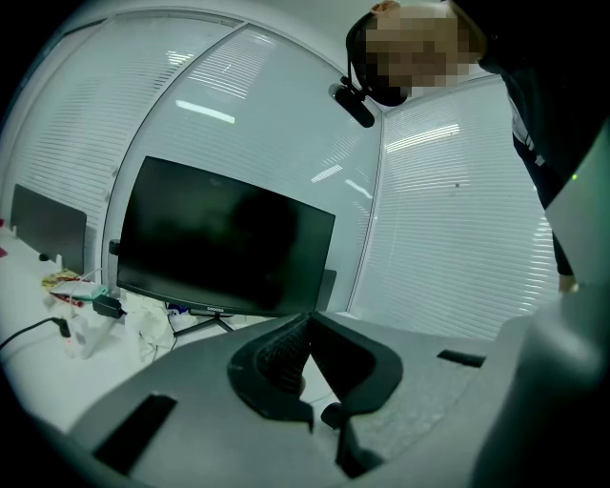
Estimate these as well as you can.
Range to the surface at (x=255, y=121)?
Depth: 48.5 cm.
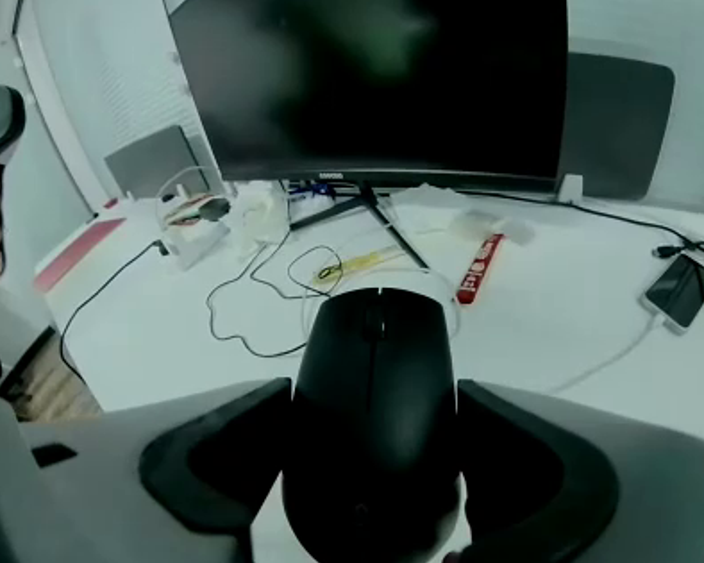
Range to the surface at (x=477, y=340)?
Depth: 26.5 cm.
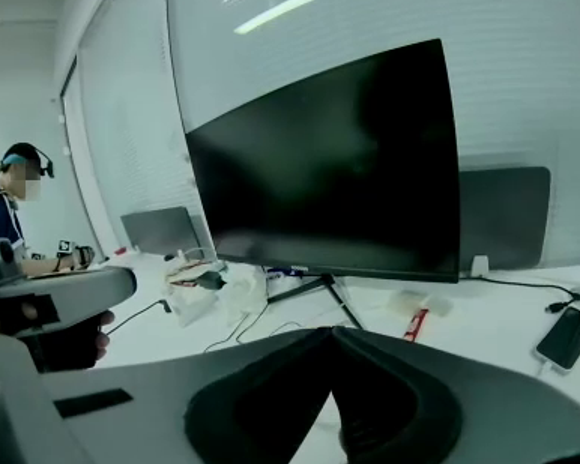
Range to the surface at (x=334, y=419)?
Depth: 26.7 cm.
